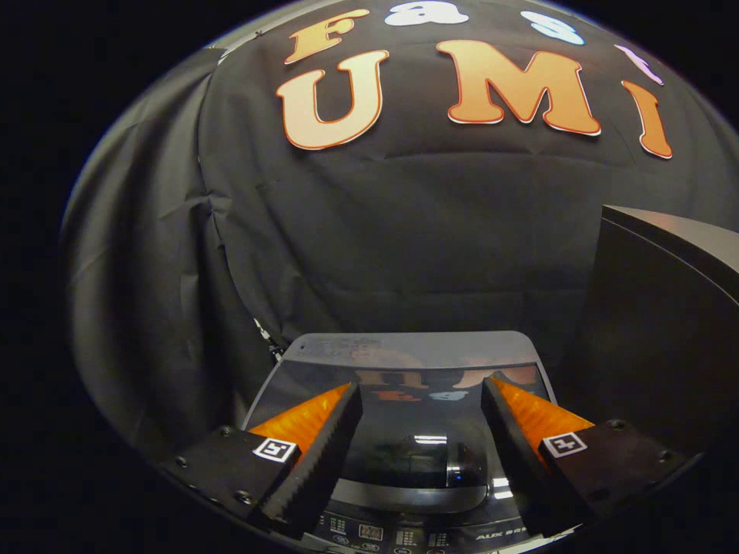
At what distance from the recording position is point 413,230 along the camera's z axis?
54.0 centimetres

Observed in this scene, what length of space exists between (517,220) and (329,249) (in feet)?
1.520

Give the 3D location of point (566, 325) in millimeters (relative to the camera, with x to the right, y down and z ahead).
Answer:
(541, 158, 518)

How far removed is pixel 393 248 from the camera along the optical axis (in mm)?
579

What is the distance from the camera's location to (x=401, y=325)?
69.0 centimetres

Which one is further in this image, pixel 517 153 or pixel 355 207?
pixel 355 207

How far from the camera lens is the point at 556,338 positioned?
54.9 centimetres

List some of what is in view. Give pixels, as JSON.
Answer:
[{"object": "control panel", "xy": [399, 535]}, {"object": "washing machine", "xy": [415, 346]}]

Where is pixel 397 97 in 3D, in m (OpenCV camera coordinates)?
(0.030, -0.452, 0.400)

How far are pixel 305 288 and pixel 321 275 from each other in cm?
9.3

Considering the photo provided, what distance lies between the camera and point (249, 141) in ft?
1.848

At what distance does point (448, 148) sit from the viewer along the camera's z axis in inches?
16.77

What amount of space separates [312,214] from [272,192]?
15.4 cm

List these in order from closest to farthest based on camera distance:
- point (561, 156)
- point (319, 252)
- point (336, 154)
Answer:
point (561, 156) → point (336, 154) → point (319, 252)

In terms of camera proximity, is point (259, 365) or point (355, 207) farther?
point (259, 365)

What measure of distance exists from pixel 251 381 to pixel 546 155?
3.560 ft

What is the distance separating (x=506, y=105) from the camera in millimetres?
327

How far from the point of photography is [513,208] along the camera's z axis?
0.441m
